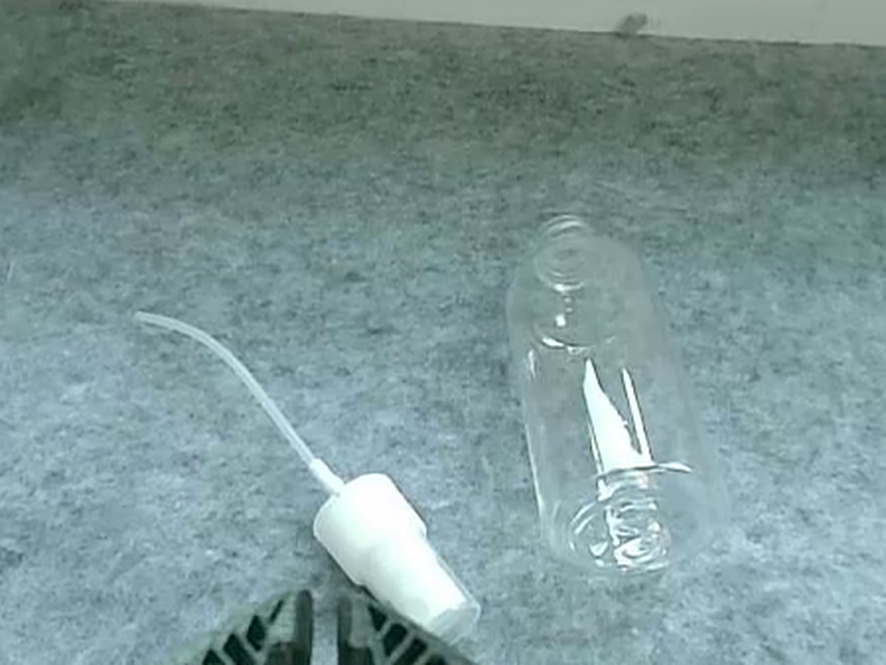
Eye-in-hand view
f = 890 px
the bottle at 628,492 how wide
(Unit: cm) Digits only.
4.9

